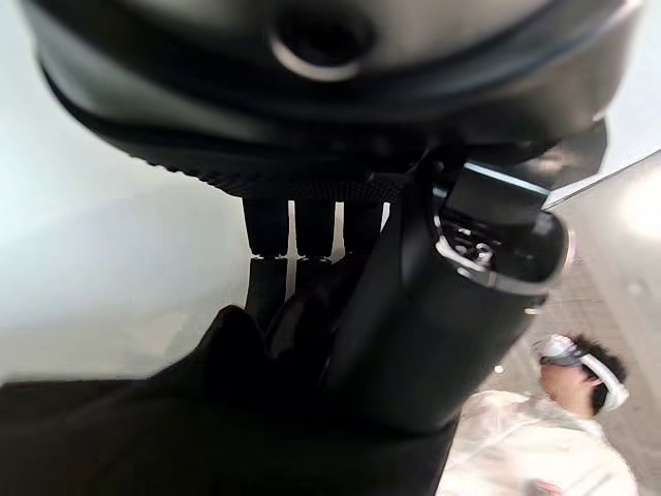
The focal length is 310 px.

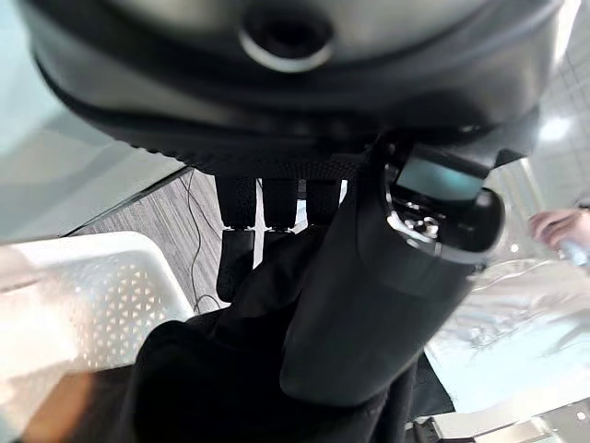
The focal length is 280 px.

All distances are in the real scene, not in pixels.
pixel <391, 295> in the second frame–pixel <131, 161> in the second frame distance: 16.3 cm
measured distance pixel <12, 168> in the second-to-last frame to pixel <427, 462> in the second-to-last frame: 21.8 cm
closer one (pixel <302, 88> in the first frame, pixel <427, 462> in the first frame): Pixel <302, 88> in the first frame
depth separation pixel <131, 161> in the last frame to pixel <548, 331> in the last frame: 45.0 cm
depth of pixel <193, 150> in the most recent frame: 6.7 cm
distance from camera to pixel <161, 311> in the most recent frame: 29.7 cm
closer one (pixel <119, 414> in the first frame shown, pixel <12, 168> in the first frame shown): Pixel <119, 414> in the first frame shown
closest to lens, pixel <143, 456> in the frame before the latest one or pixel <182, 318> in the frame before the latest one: Pixel <143, 456> in the frame before the latest one
